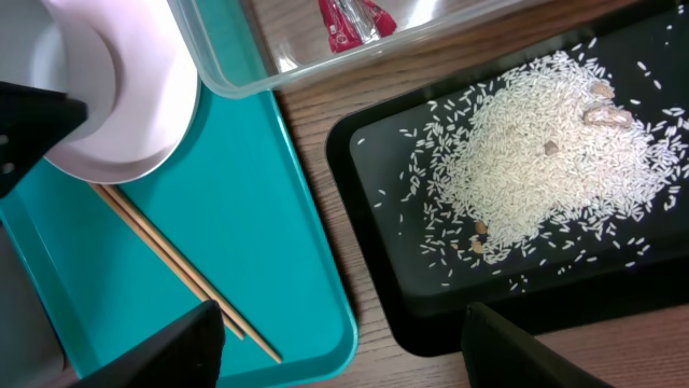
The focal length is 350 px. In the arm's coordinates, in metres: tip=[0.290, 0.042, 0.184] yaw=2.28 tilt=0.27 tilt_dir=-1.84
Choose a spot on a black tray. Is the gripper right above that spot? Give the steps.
Black tray: at (604, 290)
Spot straight below the gripper: (379, 188)
Error right in the image ≈ 0.171 m
Error up in the image ≈ -0.070 m
Image right, in the arm's axes = (cos(yaw), sin(yaw)) = (cos(2.28), sin(2.28)) = (-0.651, 0.759)
Image up, in the arm's axes = (-sin(yaw), cos(yaw)) = (-0.759, -0.651)
Move = error right × image right + error up × image up = 0.171 × (-0.651, 0.759) + (-0.070) × (-0.759, -0.651) = (-0.058, 0.175) m
New position = tip + move = (0.290, 0.042) + (-0.058, 0.175) = (0.232, 0.217) m
Distance to move = √((-0.058)² + 0.175²) = 0.184 m
Lined up (within 0.02 m)? 0.184 ≥ 0.02, so no
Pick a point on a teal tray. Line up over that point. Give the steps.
Teal tray: at (226, 201)
Spot straight below the gripper: (379, 188)
Error right in the image ≈ -0.132 m
Error up in the image ≈ -0.016 m
Image right, in the arm's axes = (cos(yaw), sin(yaw)) = (cos(2.28), sin(2.28)) = (-0.651, 0.759)
Image up, in the arm's axes = (-sin(yaw), cos(yaw)) = (-0.759, -0.651)
Move = error right × image right + error up × image up = -0.132 × (-0.651, 0.759) + (-0.016) × (-0.759, -0.651) = (0.098, -0.090) m
New position = tip + move = (0.290, 0.042) + (0.098, -0.090) = (0.388, -0.048) m
Distance to move = √(0.098² + (-0.090)²) = 0.133 m
Already lined up (within 0.02 m)? 0.133 ≥ 0.02, so no
